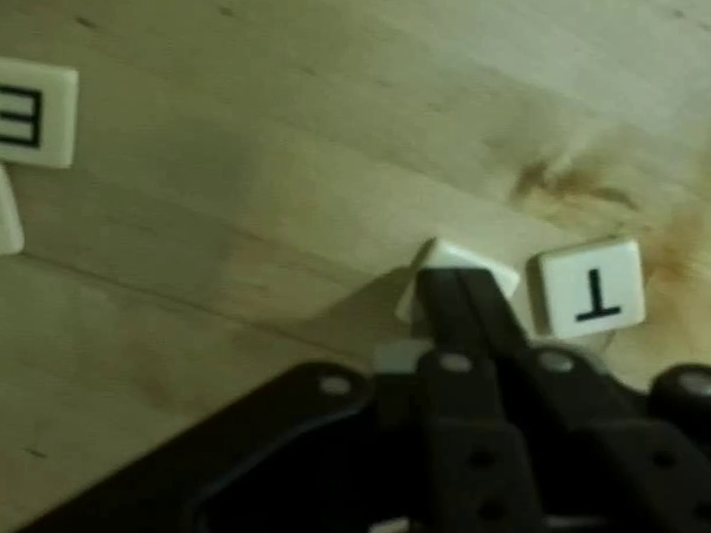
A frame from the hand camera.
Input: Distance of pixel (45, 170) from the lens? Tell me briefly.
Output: The camera sees pixel (45, 170) at a depth of 160 millimeters.
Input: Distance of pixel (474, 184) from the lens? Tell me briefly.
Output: The camera sees pixel (474, 184) at a depth of 167 millimeters.
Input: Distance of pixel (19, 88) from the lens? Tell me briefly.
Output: The camera sees pixel (19, 88) at a depth of 149 millimeters.
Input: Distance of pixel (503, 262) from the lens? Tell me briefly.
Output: The camera sees pixel (503, 262) at a depth of 174 millimeters.
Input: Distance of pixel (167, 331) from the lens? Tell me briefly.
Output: The camera sees pixel (167, 331) at a depth of 177 millimeters.
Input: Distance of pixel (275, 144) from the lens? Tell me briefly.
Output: The camera sees pixel (275, 144) at a depth of 161 millimeters.
